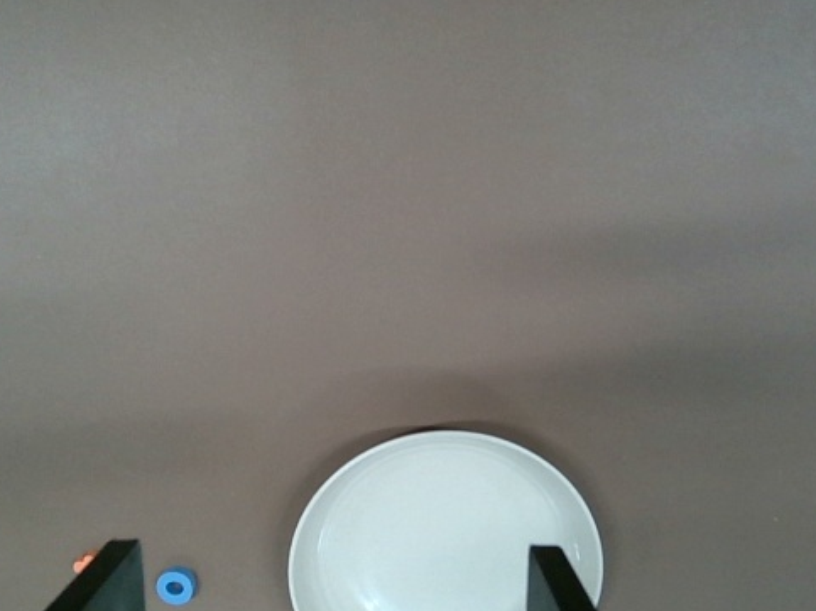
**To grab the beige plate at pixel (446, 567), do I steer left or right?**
Right

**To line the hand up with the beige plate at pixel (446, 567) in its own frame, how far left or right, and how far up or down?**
5.4 centimeters right and 13.3 centimeters down

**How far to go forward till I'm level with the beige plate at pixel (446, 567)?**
25.3 centimeters

